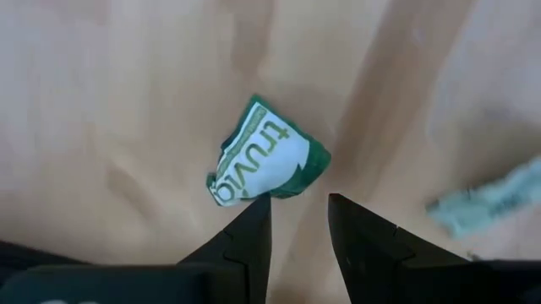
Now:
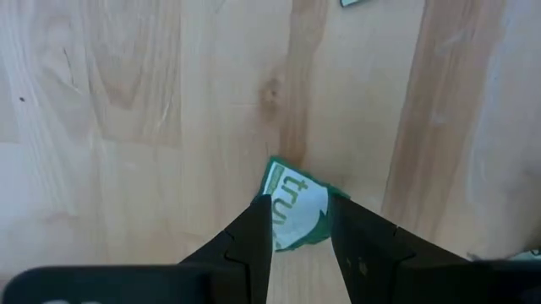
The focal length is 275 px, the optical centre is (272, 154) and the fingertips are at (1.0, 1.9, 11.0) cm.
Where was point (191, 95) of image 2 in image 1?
out of view
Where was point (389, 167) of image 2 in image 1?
[353, 82]
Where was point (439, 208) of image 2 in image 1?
[394, 141]
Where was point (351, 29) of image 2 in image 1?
out of view
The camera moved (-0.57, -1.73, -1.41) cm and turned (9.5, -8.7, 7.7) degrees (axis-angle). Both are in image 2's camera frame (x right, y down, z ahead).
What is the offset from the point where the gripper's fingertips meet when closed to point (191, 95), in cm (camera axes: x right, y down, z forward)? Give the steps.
Same point in image 1: out of view, so can't triangulate
Depth by eye ≈ 11.7 cm
Right of the camera = (x − centre x) × depth / focal length = (191 − 272) × 11.7 / 275 = -3.4 cm
Down from the camera = (y − centre y) × depth / focal length = (95 − 154) × 11.7 / 275 = -2.5 cm
Offset = (right, down, depth) − fingertips = (-3.4, -2.5, 11.7) − (1.0, 1.9, 11.0) = (-4.4, -4.4, 0.7) cm
If I closed now, would that point be between the fingertips? no
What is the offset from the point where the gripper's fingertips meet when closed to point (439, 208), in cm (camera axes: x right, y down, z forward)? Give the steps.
Same point in image 1: (394, 141)
Lens distortion: small
Corrected for the turn = (394, 141) rotated by (-9.5, 8.7, -7.7) degrees = (448, 167)
Parallax in y = 167 − 208 = -41 px
Pixels from centre = 167 − 154 = 13 px
Depth = (focal length × move down − pixels from centre × move ahead) / parallax = (275 × (-1.73) − 13 × (-1.41)) / (-41) = (-475.75 − (-18.33)) / (-41) = -457.42 / (-41) = 11.2 cm
Right of the camera = (x − centre x) × depth / focal length = (439 − 272) × 11.2 / 275 = 6.8 cm
Down from the camera = (y − centre y) × depth / focal length = (208 − 154) × 11.2 / 275 = 2.2 cm
Offset = (right, down, depth) − fingertips = (6.8, 2.2, 11.2) − (1.0, 1.9, 11.0) = (5.8, 0.3, 0.2) cm
If I closed now, would that point be between the fingertips? no
